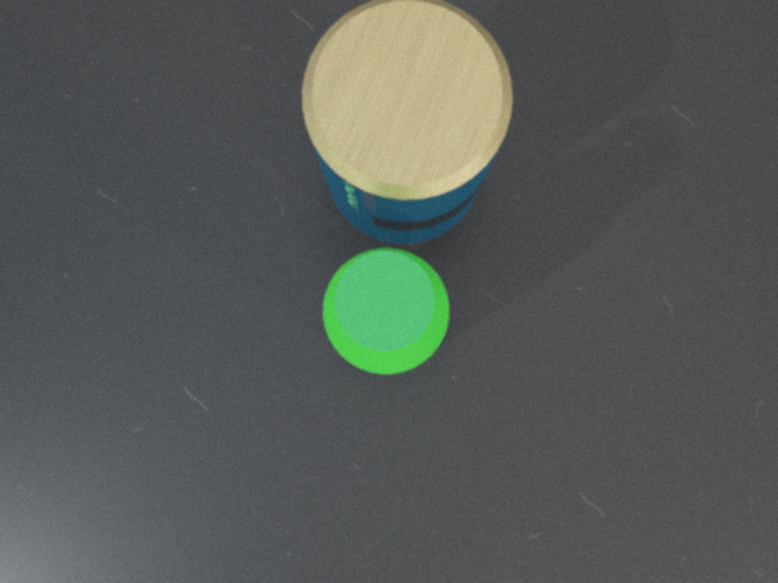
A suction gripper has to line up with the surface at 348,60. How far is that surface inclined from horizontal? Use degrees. 0°
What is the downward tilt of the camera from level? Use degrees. 85°
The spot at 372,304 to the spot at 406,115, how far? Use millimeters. 75 mm
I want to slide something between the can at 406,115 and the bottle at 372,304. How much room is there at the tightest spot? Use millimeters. 16 mm
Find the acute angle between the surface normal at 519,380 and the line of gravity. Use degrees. 0°
